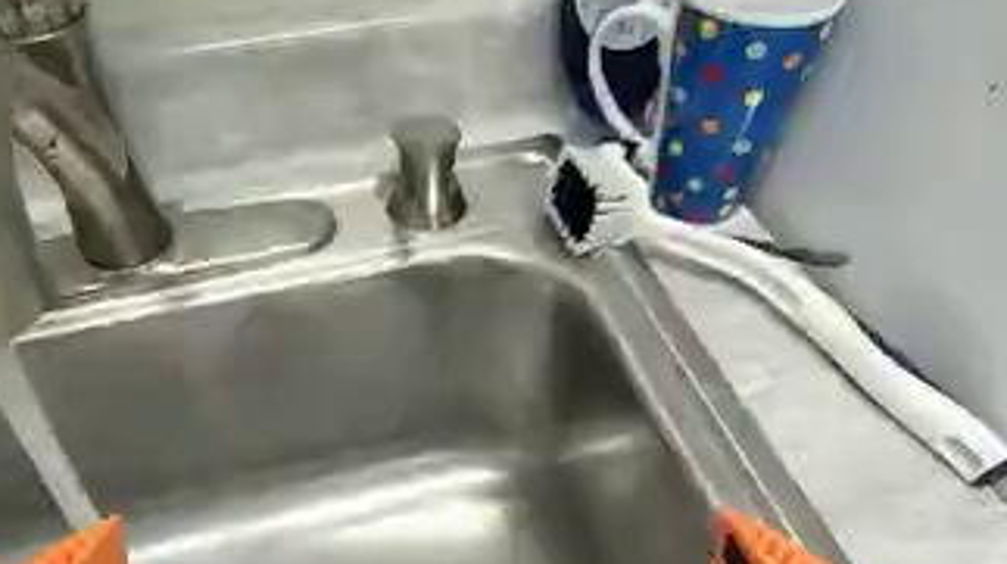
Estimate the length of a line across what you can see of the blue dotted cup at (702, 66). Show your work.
Real size ≈ 12.3 cm
Edge pixels: (605, 16), (788, 111)
Size in pixels = sqrt((788 - 605)^2 + (111 - 16)^2) = 206 px
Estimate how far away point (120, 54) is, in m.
0.467
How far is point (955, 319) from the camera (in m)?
0.374
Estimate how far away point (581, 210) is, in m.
0.452
